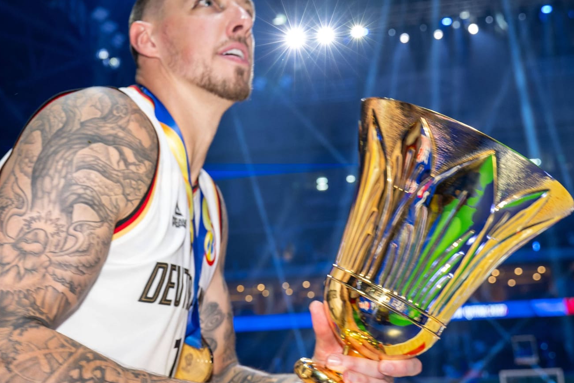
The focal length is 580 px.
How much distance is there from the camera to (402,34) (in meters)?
13.6

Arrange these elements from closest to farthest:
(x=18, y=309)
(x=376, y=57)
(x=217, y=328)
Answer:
(x=18, y=309) < (x=217, y=328) < (x=376, y=57)

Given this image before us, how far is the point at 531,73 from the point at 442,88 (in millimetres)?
2245

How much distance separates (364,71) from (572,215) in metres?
9.58

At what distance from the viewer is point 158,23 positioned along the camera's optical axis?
1.56 metres

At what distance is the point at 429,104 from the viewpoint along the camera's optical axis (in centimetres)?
1647

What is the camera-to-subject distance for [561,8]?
1304 centimetres

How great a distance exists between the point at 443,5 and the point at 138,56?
11700 millimetres

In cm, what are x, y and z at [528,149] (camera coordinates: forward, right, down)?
(1718, 698, -119)

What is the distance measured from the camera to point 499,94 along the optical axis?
1649cm

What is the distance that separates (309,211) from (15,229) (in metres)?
19.2

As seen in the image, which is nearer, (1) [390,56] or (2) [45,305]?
(2) [45,305]

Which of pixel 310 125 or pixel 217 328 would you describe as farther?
pixel 310 125

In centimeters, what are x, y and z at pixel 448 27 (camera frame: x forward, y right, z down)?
(1393, 374, -380)

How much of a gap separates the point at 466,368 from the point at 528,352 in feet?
6.12

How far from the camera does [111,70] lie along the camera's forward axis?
1084 cm

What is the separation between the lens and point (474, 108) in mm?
16683

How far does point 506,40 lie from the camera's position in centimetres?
1471

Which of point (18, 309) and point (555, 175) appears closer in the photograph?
point (18, 309)

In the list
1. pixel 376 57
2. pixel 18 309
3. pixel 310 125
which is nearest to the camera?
pixel 18 309

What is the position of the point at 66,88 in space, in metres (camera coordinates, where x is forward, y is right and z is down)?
(10.57, -4.00, -1.87)

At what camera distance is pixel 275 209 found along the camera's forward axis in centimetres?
2010

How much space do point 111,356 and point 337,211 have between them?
728 inches
